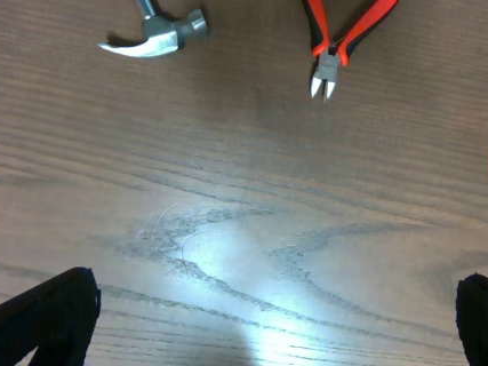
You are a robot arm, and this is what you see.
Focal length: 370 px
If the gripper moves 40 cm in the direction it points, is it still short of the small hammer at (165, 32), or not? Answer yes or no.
no
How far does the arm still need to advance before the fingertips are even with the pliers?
~17.3 cm
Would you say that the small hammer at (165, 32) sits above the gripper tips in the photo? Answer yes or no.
yes
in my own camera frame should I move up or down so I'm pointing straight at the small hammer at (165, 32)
up
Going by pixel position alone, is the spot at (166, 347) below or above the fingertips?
below
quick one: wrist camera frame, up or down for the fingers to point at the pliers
up
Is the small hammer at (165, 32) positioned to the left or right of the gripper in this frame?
left
